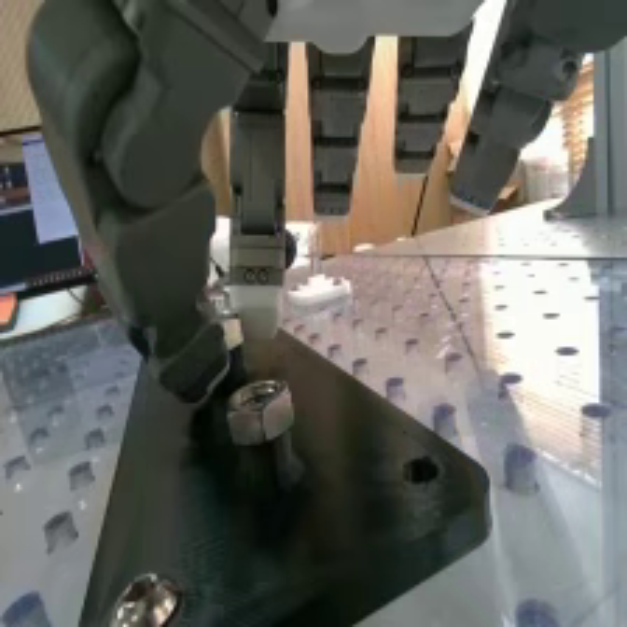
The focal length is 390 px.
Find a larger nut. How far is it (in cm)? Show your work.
Location: (261, 412)
Edge pixels: (228, 412), (292, 412)
Size in the image = 292 − 228 = 64 px
Physical size ≈ 1.3 cm
Distance from the camera = focal length × physical size ÷ size in the image = 390 × 1.3 ÷ 64 = 7.9 cm
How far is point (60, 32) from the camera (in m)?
0.063
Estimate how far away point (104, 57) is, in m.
0.062
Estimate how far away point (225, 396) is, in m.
0.123
